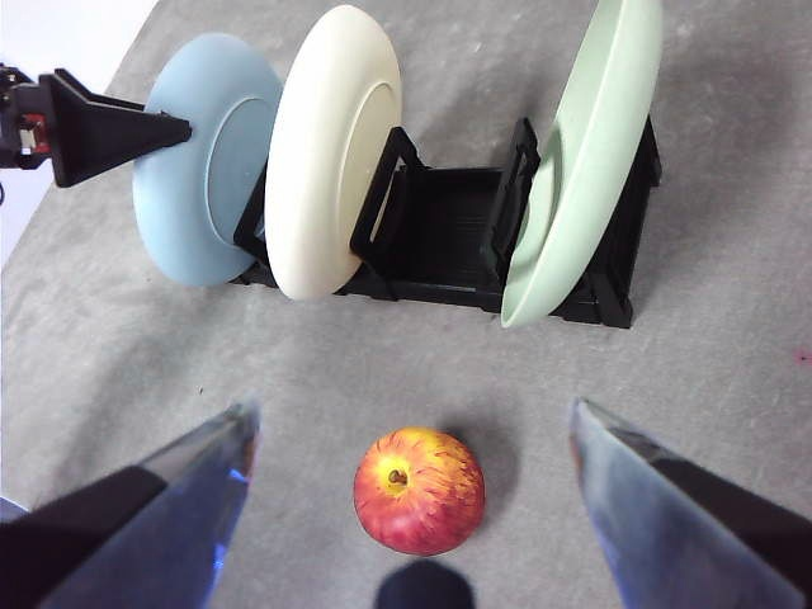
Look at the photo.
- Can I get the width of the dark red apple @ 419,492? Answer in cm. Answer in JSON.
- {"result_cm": 7.7}
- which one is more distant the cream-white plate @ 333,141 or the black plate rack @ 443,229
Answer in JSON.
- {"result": "black plate rack"}
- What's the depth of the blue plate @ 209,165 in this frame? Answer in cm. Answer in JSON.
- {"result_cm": 42.0}
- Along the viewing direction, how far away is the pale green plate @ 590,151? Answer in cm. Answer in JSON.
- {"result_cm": 22.6}
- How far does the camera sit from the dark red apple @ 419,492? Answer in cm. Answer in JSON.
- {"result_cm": 31.2}
